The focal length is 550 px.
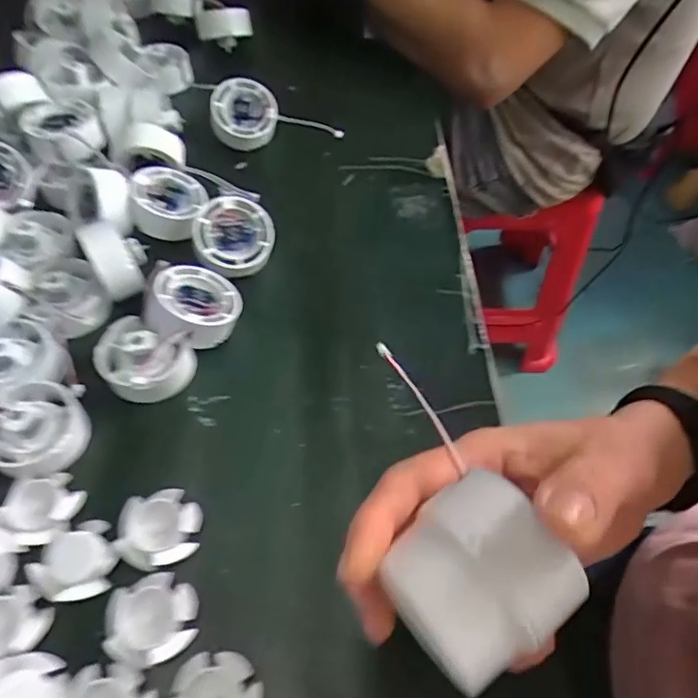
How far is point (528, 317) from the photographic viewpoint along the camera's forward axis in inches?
43.00

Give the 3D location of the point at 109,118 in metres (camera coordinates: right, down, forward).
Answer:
(-0.196, -0.188, 0.447)

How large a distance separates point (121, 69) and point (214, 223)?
0.199 m

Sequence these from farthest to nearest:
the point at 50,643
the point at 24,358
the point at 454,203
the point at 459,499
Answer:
the point at 454,203
the point at 24,358
the point at 50,643
the point at 459,499

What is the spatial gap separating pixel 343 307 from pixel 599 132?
584 mm

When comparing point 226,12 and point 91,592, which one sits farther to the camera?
point 226,12

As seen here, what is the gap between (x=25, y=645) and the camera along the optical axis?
10.57 inches

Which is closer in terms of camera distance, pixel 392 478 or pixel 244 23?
pixel 392 478

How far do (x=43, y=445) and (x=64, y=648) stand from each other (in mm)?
111

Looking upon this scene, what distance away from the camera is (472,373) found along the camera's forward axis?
36.8cm

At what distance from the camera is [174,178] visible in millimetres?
420

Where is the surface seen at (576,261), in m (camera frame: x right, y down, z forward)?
(0.426, -0.164, 1.024)

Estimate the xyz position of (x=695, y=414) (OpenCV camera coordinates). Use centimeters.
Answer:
(16.7, 3.2, 26.4)

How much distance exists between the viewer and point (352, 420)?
13.48 inches

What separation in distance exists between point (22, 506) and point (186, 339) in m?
0.131

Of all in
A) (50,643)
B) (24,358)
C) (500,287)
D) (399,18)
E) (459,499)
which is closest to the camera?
(459,499)

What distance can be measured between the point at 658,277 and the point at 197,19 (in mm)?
1102

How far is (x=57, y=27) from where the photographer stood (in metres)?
0.507

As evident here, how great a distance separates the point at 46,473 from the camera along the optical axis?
1.041 feet

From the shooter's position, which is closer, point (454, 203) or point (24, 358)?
point (24, 358)

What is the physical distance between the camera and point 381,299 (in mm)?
389

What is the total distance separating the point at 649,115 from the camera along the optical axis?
768 millimetres

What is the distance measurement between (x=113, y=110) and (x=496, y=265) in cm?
117.2
